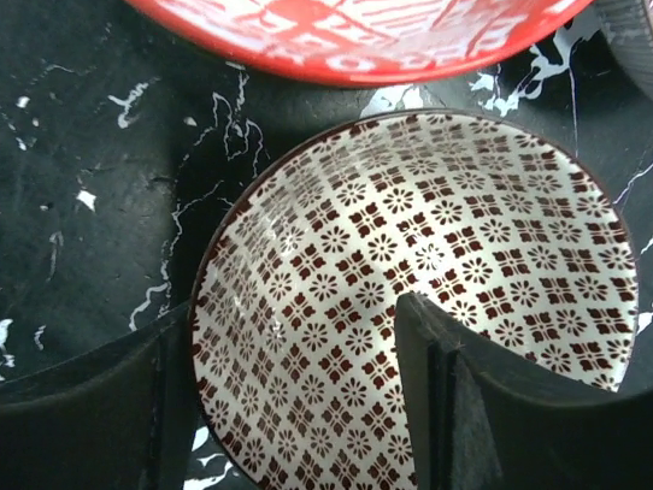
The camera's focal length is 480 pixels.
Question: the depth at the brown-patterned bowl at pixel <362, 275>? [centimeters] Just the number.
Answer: 16.3

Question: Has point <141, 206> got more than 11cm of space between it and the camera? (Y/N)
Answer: Y

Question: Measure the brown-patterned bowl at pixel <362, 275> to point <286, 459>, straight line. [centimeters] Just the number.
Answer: 6.3

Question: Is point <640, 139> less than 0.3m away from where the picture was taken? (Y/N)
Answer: Y

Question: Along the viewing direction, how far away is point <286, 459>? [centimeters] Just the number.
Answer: 13.1

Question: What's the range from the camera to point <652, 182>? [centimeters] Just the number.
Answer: 17.7

